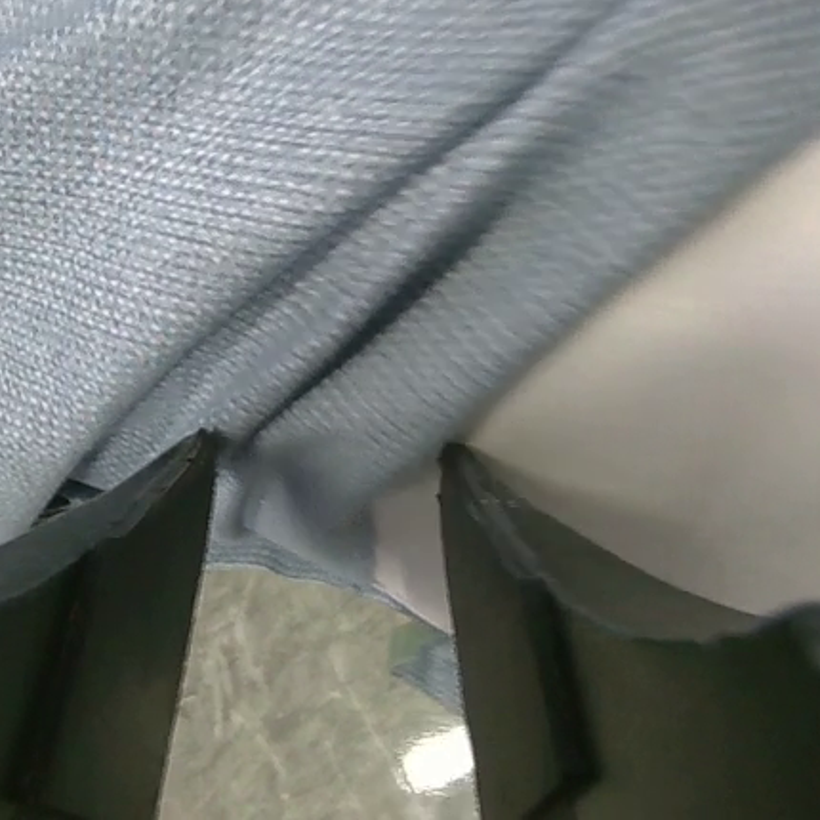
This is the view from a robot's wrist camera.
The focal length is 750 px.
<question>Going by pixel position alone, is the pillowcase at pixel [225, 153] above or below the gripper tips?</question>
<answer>The pillowcase at pixel [225, 153] appears above the gripper tips in the frame.</answer>
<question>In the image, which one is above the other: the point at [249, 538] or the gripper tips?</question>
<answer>The gripper tips appear above the point at [249, 538] in the image.</answer>
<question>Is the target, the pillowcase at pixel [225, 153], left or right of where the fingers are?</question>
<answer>left</answer>
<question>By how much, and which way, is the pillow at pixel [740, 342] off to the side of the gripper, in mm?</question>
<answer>66 mm to the right, roughly.</answer>
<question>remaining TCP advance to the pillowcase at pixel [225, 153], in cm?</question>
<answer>The pillowcase at pixel [225, 153]: 3.2 cm.</answer>
